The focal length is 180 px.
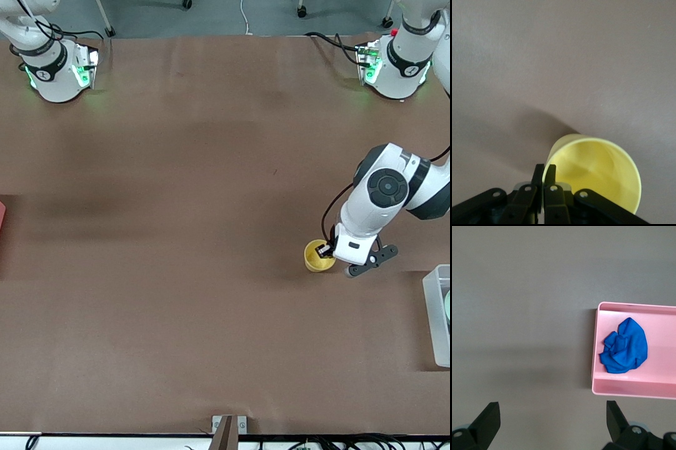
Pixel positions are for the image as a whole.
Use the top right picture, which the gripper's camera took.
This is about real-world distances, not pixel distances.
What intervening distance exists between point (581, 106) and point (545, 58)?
6.8cm

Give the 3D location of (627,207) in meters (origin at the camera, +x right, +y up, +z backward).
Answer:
(0.053, -0.080, -0.152)

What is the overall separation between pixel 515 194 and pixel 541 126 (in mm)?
100

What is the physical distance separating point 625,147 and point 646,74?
0.091 metres

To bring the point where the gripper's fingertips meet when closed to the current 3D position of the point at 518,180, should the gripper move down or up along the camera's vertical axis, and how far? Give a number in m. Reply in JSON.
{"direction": "down", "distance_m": 0.020}

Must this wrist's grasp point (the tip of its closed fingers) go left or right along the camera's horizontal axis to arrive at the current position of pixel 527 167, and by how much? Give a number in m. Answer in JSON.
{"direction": "left", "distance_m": 0.027}

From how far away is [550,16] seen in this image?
0.197 metres

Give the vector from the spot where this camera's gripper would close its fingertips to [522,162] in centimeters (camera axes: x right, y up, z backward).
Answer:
(-3.3, 0.4, -5.1)

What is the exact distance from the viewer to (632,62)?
0.213 metres

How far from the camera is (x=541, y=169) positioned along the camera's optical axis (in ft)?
0.491

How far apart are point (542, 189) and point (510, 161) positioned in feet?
0.320

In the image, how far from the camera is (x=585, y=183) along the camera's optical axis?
20.4 centimetres

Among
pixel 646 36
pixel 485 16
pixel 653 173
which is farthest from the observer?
pixel 653 173

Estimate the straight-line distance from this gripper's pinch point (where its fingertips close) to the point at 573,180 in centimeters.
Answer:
5.7

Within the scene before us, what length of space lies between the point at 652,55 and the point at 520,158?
7.72 inches

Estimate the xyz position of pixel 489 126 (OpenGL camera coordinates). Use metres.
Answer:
(-0.085, -0.016, -0.204)

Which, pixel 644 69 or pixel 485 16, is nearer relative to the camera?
pixel 485 16

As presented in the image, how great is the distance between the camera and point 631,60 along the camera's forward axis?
213 mm

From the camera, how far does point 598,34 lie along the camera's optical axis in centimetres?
20.5

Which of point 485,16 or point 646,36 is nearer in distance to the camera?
point 485,16

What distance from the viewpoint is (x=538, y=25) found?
19.7 cm

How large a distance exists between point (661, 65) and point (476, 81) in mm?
214

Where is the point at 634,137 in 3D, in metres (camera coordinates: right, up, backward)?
(0.086, -0.032, -0.225)

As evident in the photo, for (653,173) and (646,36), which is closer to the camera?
(646,36)

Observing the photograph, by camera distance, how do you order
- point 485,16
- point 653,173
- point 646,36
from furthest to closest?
point 653,173 → point 646,36 → point 485,16

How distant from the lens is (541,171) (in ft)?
0.472

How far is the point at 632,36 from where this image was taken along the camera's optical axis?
8.25 inches
